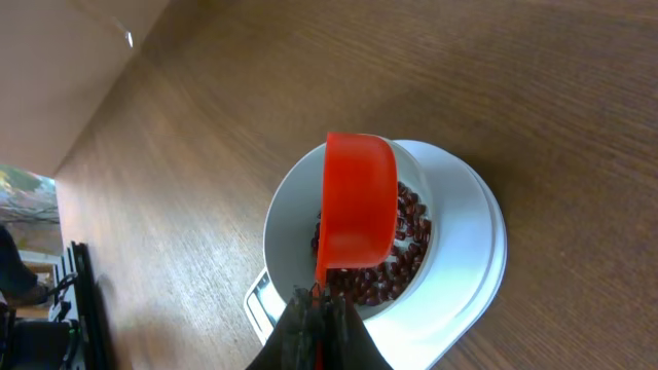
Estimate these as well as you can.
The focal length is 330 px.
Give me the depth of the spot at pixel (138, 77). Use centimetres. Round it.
73

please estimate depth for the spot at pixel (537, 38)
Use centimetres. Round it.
27

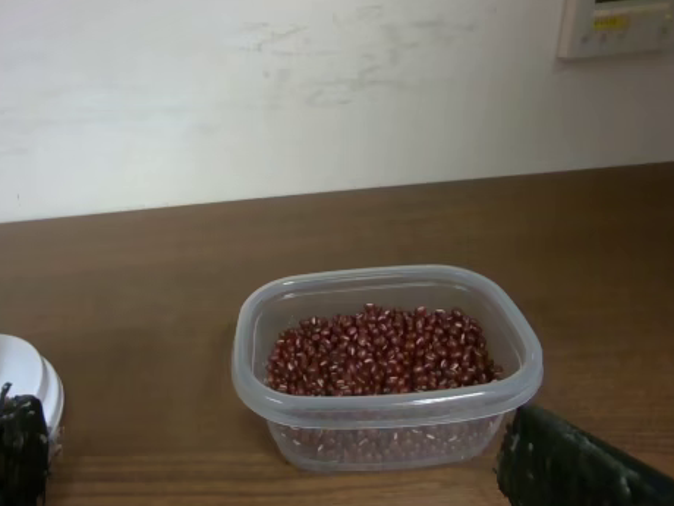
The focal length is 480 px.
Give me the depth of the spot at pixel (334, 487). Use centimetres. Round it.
27

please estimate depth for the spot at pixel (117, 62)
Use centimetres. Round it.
52

